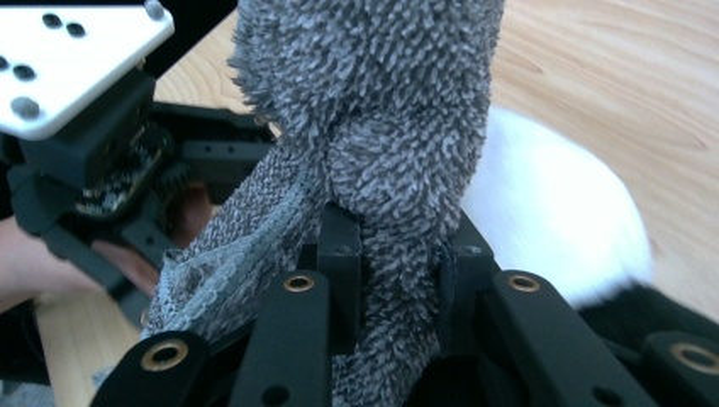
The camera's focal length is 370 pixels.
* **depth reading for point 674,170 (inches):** 7.7
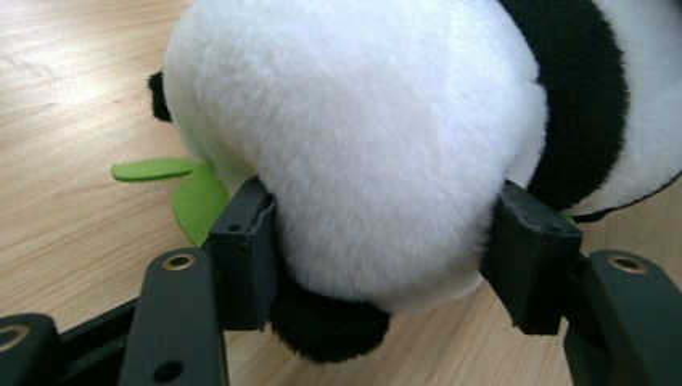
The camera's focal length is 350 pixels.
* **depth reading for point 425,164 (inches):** 3.6
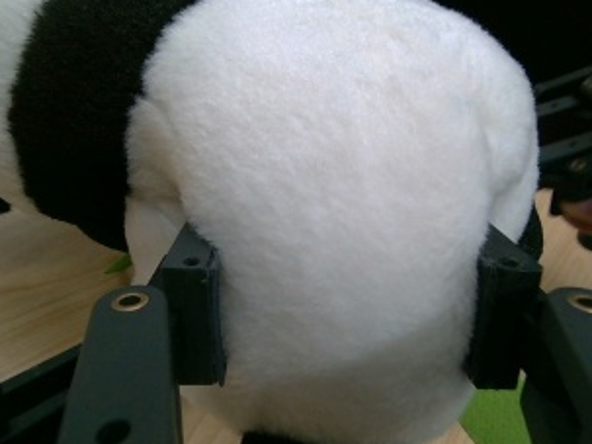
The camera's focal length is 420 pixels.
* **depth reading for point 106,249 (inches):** 8.5
